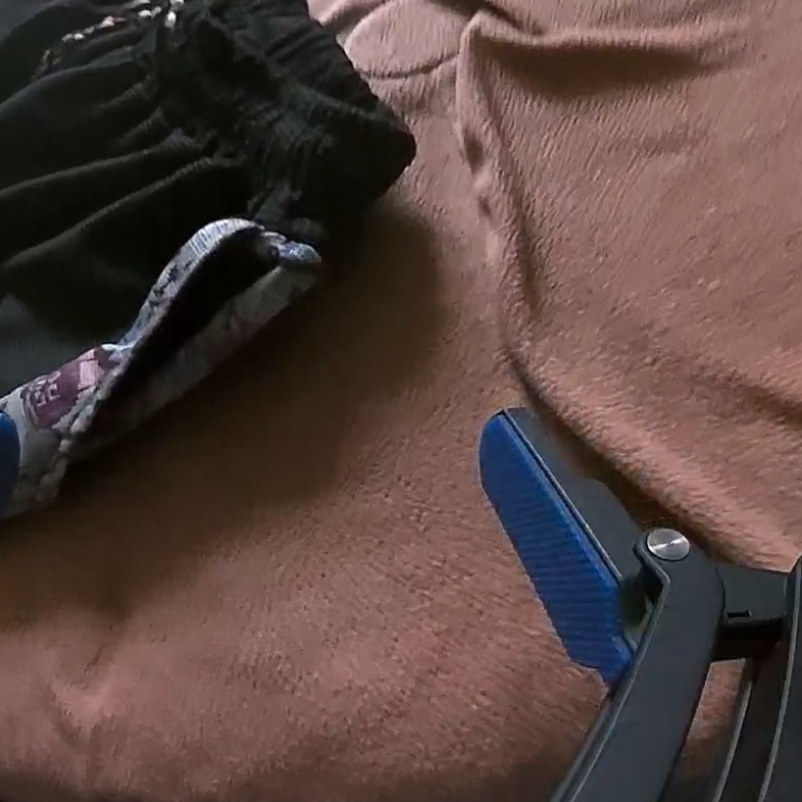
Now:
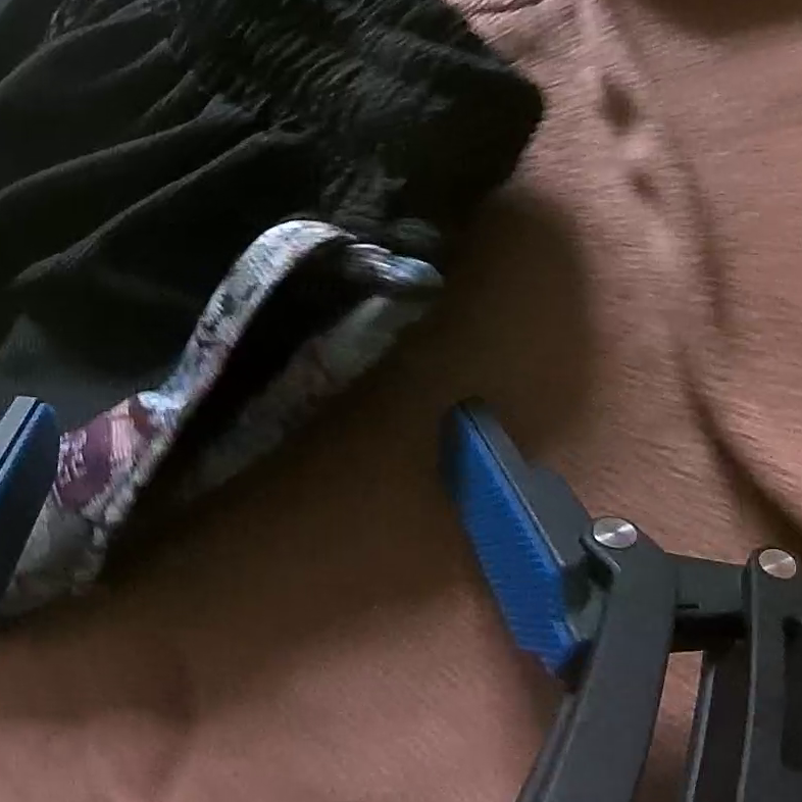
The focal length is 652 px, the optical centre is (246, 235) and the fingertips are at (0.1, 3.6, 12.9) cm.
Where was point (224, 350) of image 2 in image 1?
[167, 305]
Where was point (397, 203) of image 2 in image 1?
[296, 208]
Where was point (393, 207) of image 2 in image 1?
[293, 210]
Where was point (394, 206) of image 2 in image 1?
[293, 209]
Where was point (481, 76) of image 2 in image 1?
[364, 124]
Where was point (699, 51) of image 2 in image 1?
[545, 110]
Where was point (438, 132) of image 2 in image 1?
[327, 161]
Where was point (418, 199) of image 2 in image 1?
[311, 206]
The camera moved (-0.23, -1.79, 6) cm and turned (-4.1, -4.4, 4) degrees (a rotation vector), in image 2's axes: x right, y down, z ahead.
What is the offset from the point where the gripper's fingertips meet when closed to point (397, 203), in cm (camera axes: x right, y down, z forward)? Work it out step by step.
In image 1: (296, 208)
Lens distortion: small
Corrected for the turn = (296, 208) rotated by (4.1, 4.4, -4) degrees = (343, 155)
Parallax in x = 343 − 397 = -54 px
Pixels from centre = 343 − 246 = 97 px
Depth = (focal length × move right − pixels from centre × move ahead) ÷ parallax = (652 × (-0.23) − 97 × 6) ÷ (-54) = (-149.96 − 582) ÷ (-54) = -731.96 ÷ (-54) = 13.6 cm
Right of the camera = (x − centre x) × depth ÷ focal length = (397 − 246) × 13.6 ÷ 652 = 3.1 cm
Down from the camera = (y − centre y) × depth ÷ focal length = (203 − 235) × 13.6 ÷ 652 = -0.7 cm
From the fingertips = (right, down, depth) − fingertips = (3.1, -0.7, 13.6) − (0.1, 3.6, 12.9) = (3.0, -4.3, 0.7) cm
Between the fingers? no
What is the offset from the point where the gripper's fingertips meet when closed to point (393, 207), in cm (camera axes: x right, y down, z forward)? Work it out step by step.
In image 1: (293, 210)
Lens distortion: small
Corrected for the turn = (293, 210) rotated by (4.1, 4.4, -4) degrees = (341, 158)
Parallax in x = 341 − 393 = -52 px
Pixels from centre = 341 − 246 = 95 px
Depth = (focal length × move right − pixels from centre × move ahead) ÷ parallax = (652 × (-0.23) − 95 × 6) ÷ (-52) = (-149.96 − 570) ÷ (-52) = -719.96 ÷ (-52) = 13.8 cm
Right of the camera = (x − centre x) × depth ÷ focal length = (393 − 246) × 13.8 ÷ 652 = 3.1 cm
Down from the camera = (y − centre y) × depth ÷ focal length = (207 − 235) × 13.8 ÷ 652 = -0.6 cm
From the fingertips = (right, down, depth) − fingertips = (3.1, -0.6, 13.8) − (0.1, 3.6, 12.9) = (3.0, -4.2, 0.9) cm
Between the fingers? no
